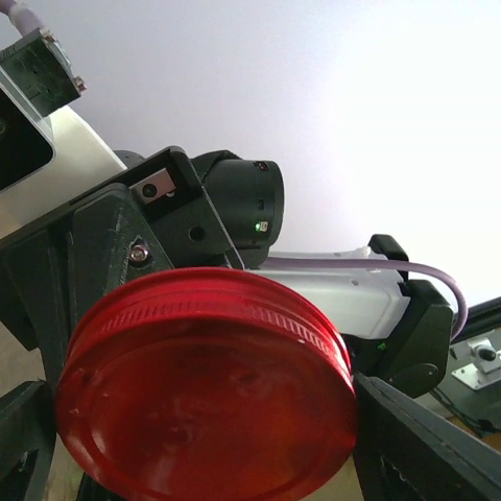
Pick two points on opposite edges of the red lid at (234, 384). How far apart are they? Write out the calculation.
Physical size: about 5.5 cm
Opposite edges: (60, 384), (351, 384)
Size in the image = 351 - 60 = 291 px
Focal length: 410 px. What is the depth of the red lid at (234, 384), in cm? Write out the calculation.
Distance from the camera = focal length * physical size / size in the image = 410 * 5.5 / 291 = 7.7 cm
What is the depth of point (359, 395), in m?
0.088
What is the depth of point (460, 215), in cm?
69.2
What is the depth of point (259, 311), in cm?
7.2
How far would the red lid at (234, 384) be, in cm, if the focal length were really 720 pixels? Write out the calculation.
Distance from the camera = focal length * physical size / size in the image = 720 * 5.5 / 291 = 13.6 cm
